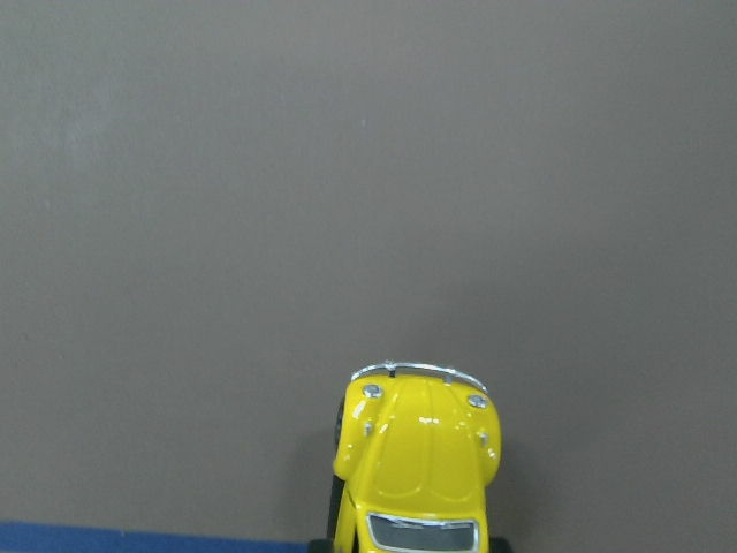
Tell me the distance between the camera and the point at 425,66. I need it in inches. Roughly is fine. 9 inches
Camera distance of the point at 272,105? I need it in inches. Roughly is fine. 9 inches
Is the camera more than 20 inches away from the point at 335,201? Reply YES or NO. NO
